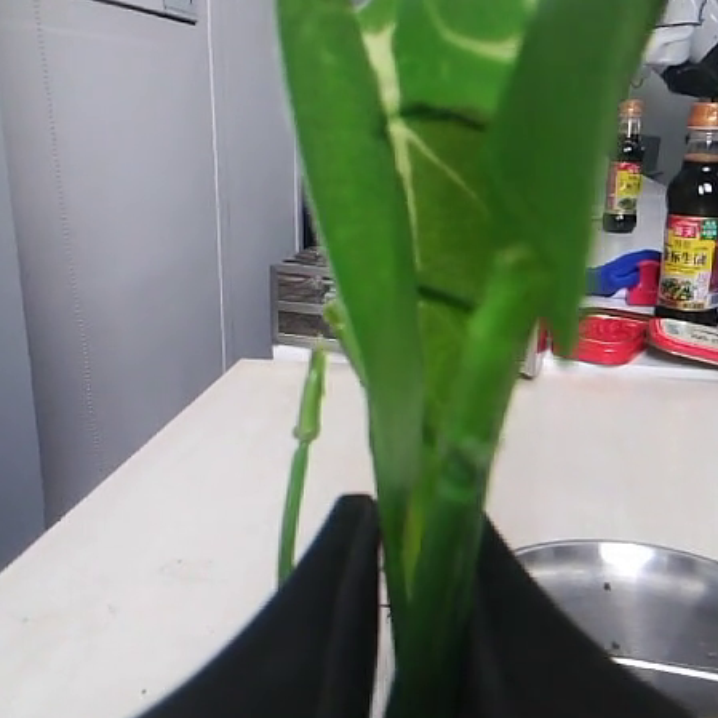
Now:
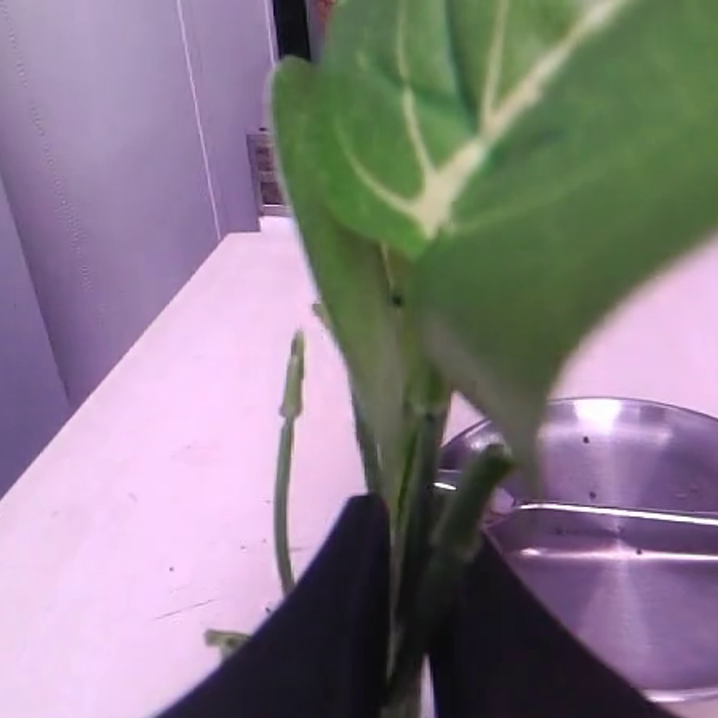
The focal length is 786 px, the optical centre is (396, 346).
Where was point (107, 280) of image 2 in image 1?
[109, 404]
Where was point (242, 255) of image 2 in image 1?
[250, 379]
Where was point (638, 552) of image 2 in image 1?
hidden
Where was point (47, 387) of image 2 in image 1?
[30, 506]
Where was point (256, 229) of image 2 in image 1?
[268, 356]
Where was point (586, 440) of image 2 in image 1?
[607, 587]
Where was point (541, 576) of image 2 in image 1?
out of view
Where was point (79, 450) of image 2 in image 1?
[59, 556]
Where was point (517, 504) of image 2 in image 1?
hidden
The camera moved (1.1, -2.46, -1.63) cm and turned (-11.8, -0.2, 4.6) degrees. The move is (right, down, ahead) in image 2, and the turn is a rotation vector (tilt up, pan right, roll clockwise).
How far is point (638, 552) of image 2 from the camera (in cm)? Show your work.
Same point in image 1: hidden, so can't triangulate
Estimated depth ≈ 38.0 cm
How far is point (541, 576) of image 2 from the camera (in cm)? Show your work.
Same point in image 1: out of view, so can't triangulate
Estimated depth ≈ 37.1 cm
